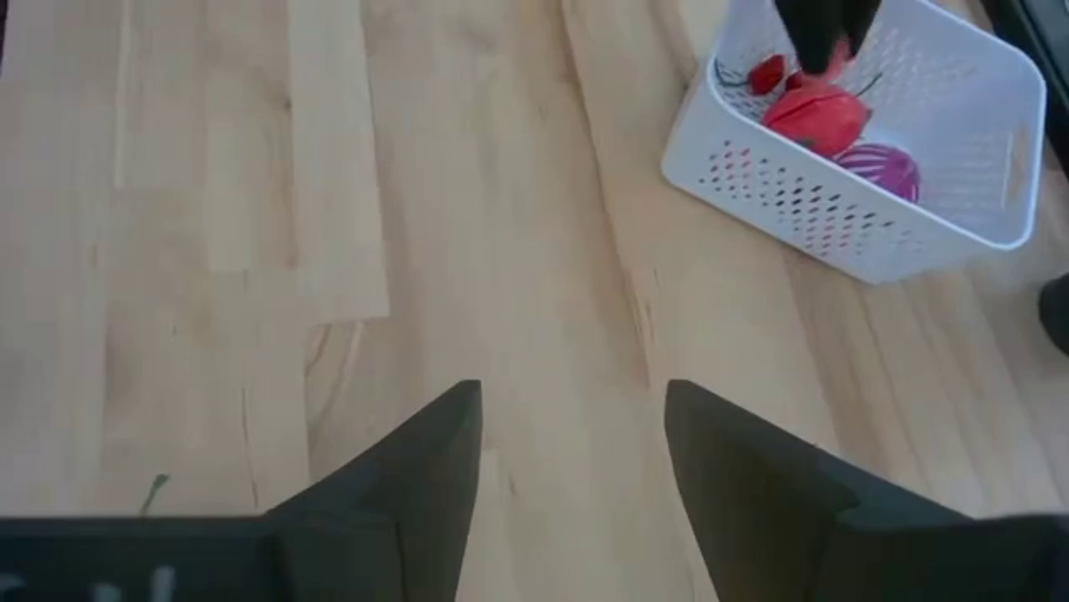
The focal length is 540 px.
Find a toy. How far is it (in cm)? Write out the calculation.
Location: (877, 161)
Edges: (853, 149), (918, 182)
Apparent size = √((918 - 853)² + (182 - 149)²) = 73 px
Actual size ≈ 4.3 cm
Depth = focal length × actual size / apparent size = 540 × 4.3 / 73 = 31.8 cm
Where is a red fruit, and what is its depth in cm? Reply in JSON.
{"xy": [765, 76], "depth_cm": 37.8}
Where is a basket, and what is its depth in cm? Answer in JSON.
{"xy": [956, 99], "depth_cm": 35.4}
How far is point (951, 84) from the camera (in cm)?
34.9
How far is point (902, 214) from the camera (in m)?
0.278
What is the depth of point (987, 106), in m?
0.340
